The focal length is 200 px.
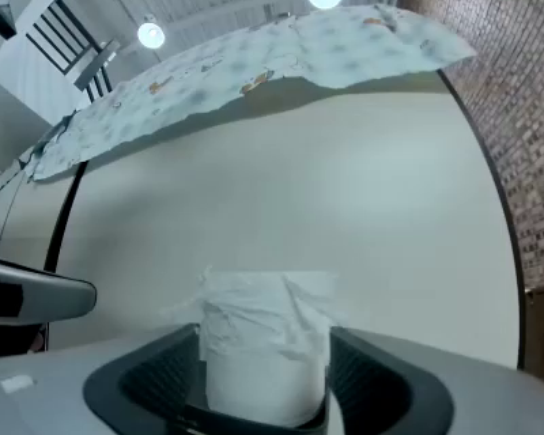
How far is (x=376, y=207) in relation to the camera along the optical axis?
21.2cm

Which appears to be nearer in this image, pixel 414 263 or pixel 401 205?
pixel 414 263

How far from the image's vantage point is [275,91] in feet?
1.024

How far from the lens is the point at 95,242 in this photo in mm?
333

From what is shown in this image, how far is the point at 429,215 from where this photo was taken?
7.54 inches

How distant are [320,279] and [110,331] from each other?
337 millimetres

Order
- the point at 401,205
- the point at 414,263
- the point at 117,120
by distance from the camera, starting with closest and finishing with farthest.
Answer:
the point at 414,263
the point at 401,205
the point at 117,120

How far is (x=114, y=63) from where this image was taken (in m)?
2.362

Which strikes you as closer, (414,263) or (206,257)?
(414,263)

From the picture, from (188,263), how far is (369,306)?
0.722 feet

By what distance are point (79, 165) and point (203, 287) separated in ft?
1.988

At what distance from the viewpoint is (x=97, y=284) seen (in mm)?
294

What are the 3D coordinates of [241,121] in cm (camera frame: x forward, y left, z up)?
(32.3, 5.0, 16.1)

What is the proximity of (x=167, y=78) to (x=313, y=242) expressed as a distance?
0.587m

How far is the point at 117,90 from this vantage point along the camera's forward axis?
58.4 cm

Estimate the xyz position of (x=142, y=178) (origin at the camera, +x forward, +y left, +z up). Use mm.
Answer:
(350, 249, 76)

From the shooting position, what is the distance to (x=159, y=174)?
1.102ft

